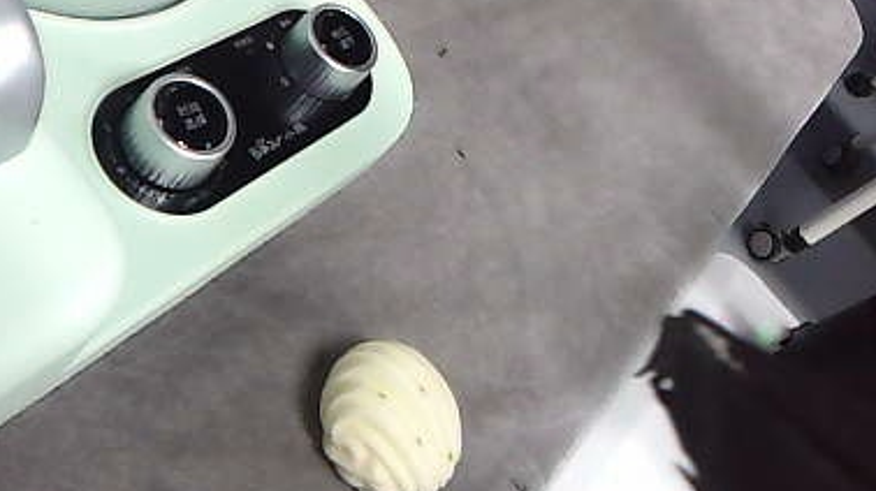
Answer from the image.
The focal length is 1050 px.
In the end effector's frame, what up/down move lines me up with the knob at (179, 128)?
5.4cm down

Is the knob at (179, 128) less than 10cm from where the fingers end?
No

